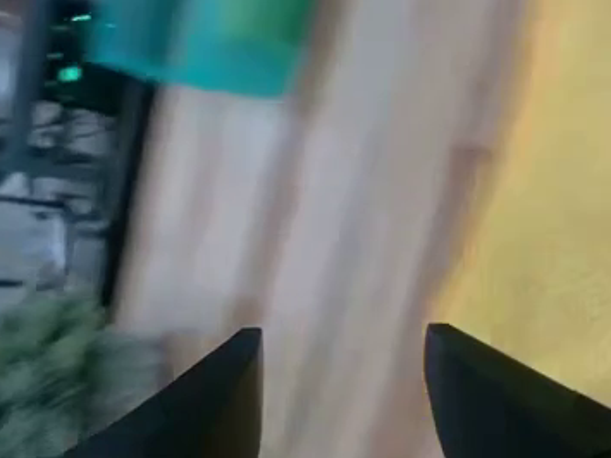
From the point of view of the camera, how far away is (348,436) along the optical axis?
0.269m

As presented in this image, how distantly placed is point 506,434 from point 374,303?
7.75 inches

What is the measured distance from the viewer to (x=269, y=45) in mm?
319

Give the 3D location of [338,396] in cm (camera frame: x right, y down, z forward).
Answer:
(1.6, 8.5, 27.8)

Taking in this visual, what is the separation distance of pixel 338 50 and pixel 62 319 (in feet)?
0.807

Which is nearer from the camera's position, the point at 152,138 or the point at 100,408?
the point at 100,408

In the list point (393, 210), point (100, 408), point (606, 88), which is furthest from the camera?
point (100, 408)

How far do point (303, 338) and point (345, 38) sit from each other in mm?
167

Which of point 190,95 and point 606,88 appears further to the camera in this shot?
point 190,95

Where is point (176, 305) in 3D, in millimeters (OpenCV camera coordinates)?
(-100, 59, 426)

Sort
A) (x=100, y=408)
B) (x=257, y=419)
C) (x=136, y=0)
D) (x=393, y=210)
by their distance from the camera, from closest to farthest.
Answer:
1. (x=257, y=419)
2. (x=393, y=210)
3. (x=100, y=408)
4. (x=136, y=0)

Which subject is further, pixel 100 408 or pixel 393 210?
pixel 100 408

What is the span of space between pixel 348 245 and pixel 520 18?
0.128 metres

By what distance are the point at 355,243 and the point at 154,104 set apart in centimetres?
29.3

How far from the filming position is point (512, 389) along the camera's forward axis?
7.5cm

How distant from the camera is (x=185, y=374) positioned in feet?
0.266

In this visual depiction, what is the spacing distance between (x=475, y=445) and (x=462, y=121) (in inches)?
7.38

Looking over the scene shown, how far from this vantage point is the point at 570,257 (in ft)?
0.659

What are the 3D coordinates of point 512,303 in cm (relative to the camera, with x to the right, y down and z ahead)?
(7.9, 2.9, 21.5)

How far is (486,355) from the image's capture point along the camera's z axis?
0.293ft

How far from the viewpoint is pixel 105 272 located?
50.7cm

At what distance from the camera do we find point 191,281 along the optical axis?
16.21 inches

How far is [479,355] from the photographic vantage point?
89 millimetres
